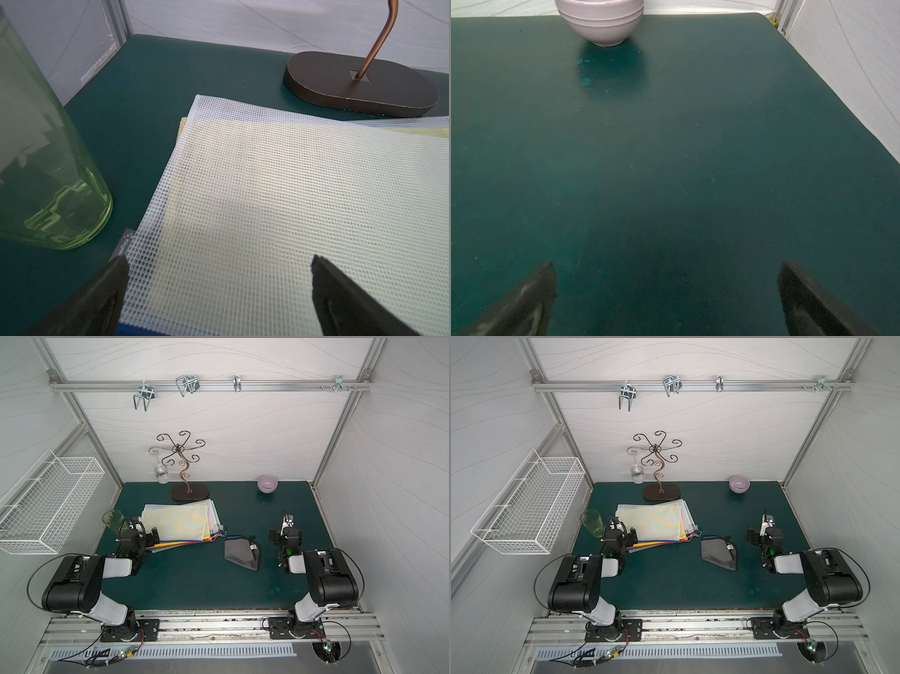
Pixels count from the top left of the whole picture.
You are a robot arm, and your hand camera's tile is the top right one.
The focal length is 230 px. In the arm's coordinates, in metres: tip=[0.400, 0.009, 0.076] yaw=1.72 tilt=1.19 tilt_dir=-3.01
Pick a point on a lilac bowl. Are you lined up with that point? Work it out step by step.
Lilac bowl: at (598, 5)
Spot straight below the gripper: (661, 308)
Gap right in the image: about -0.081 m
Gap up in the image: about 0.279 m
Image right, in the arm's axes = (cos(yaw), sin(yaw)) = (cos(1.72), sin(1.72)) = (-0.149, 0.989)
Image up, in the arm's axes = (-sin(yaw), cos(yaw)) = (-0.989, -0.149)
Move = gap right * image right + gap up * image up = -0.081 * (-0.149, 0.989) + 0.279 * (-0.989, -0.149) = (-0.264, -0.122) m
Goal = tip + move = (0.400, 0.009) + (-0.264, -0.122) = (0.136, -0.113) m
Distance to move = sqrt((-0.264)^2 + (-0.122)^2) = 0.291 m
Lined up (within 0.02 m)? 0.291 >= 0.02, so no
